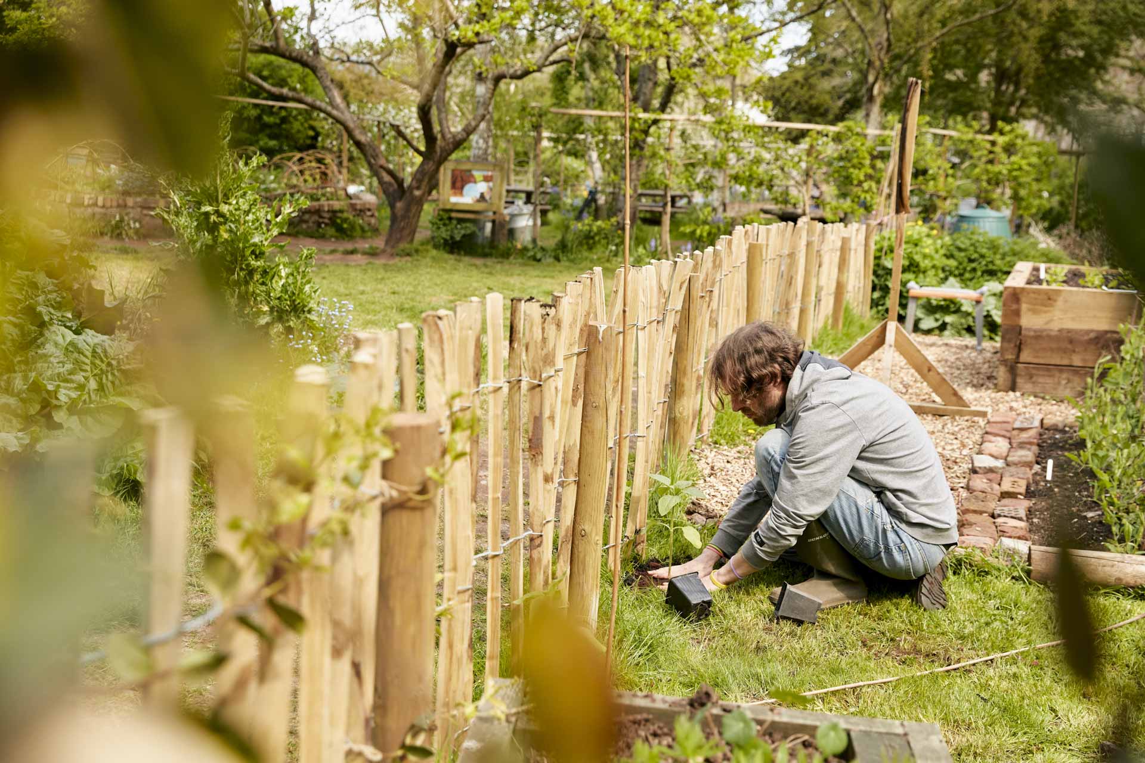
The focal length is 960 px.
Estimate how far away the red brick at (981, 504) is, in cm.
417.2
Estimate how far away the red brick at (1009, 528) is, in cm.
387.5
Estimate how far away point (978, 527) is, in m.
3.906
